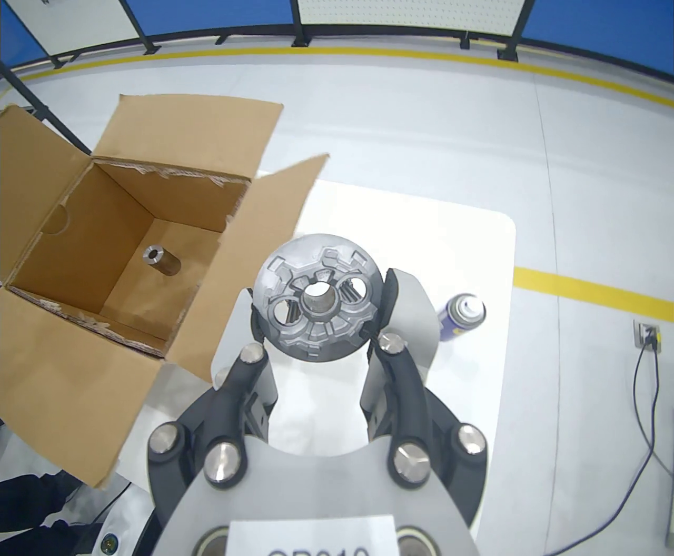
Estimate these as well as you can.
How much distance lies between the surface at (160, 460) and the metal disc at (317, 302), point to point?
6.8 cm

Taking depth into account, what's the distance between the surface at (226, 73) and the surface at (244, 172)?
224.6 cm

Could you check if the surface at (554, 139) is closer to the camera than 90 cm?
no

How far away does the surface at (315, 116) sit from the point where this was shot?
157.1 cm

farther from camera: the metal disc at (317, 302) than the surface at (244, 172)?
no

